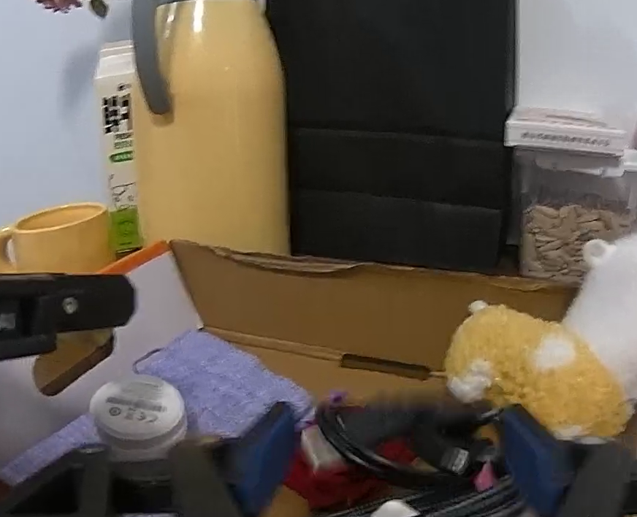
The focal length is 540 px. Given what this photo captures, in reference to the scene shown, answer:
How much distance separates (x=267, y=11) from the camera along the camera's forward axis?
0.520m

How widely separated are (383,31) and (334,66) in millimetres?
61

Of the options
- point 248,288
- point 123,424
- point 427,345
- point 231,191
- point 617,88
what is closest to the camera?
point 123,424

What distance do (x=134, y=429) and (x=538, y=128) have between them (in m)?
0.360

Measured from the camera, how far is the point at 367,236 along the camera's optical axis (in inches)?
21.07

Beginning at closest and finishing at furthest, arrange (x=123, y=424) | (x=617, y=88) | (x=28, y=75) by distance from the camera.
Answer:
1. (x=123, y=424)
2. (x=617, y=88)
3. (x=28, y=75)

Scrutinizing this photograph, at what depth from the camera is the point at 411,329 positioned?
12.87 inches

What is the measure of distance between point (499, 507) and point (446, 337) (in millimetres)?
173

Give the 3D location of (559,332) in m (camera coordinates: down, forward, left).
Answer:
(0.034, 0.232, -0.111)

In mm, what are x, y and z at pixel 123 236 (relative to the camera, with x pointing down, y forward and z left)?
(-25, 566, 214)

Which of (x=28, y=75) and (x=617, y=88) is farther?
(x=28, y=75)

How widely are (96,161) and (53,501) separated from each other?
0.833m

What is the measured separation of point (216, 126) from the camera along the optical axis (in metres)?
0.420

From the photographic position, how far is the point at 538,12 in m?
0.503

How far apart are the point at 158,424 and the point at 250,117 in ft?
0.946

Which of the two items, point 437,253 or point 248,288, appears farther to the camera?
point 437,253

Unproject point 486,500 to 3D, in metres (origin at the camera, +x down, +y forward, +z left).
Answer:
(0.075, 0.149, -0.050)

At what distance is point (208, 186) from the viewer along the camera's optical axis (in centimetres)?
43.4

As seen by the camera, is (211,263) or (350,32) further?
(350,32)

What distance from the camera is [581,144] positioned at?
38.9cm

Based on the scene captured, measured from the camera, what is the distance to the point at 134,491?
3.29 inches

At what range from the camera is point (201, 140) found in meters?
0.421

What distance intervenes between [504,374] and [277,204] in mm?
283
